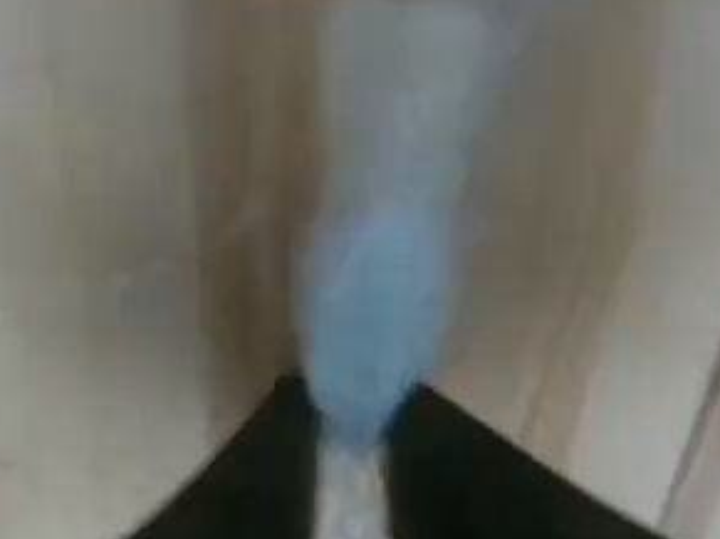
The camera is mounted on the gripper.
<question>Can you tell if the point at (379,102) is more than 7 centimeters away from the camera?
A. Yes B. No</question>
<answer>A</answer>
